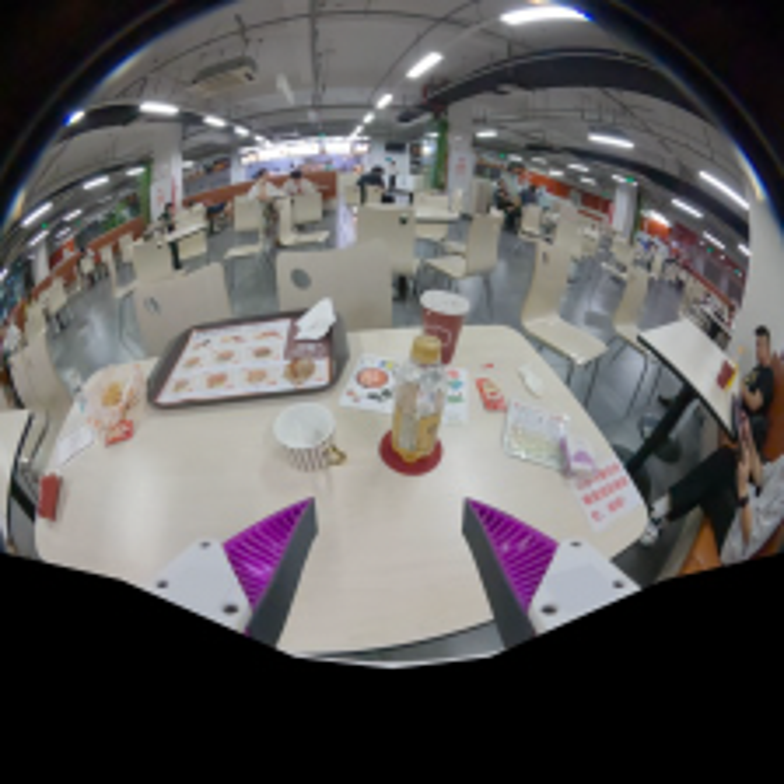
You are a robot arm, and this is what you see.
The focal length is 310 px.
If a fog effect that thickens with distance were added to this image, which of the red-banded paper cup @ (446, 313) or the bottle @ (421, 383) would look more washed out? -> the red-banded paper cup
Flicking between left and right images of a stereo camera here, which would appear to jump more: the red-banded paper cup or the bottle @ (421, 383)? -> the bottle
